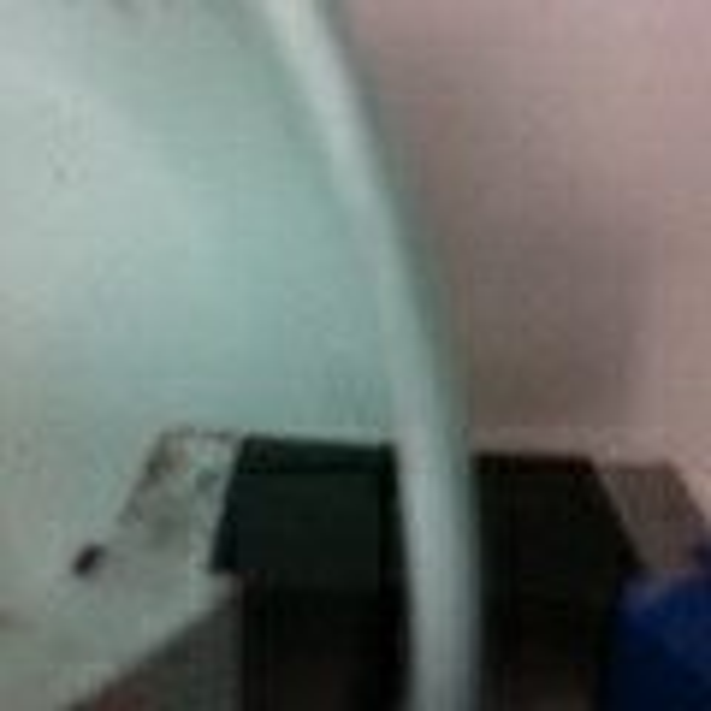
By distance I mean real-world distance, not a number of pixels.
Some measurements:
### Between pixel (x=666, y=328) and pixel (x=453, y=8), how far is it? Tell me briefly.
Somewhere around 7.2 centimetres.

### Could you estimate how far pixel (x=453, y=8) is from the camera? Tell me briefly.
I'd estimate 16.9 centimetres.

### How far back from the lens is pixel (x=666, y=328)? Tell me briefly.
Close to 16.9 centimetres.

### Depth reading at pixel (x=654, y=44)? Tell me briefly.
I'd estimate 16.5 centimetres.

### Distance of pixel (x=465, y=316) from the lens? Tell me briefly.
I'd estimate 17.8 centimetres.

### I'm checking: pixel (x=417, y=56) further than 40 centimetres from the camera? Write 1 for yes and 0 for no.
0

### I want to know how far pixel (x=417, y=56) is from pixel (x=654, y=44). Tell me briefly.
The distance is about 4.3 centimetres.

